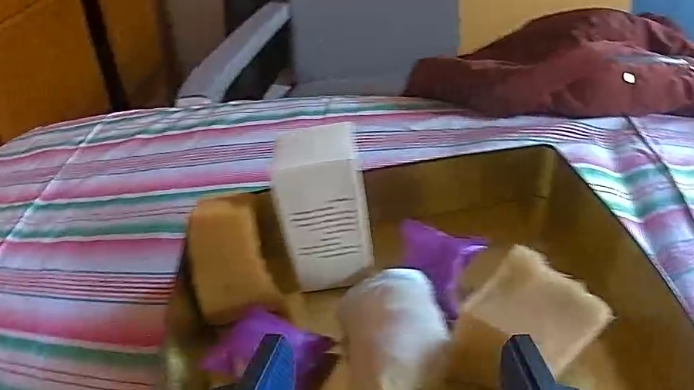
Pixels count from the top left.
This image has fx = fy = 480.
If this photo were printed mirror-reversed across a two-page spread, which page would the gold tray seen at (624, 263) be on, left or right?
left

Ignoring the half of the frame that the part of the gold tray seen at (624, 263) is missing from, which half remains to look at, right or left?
right

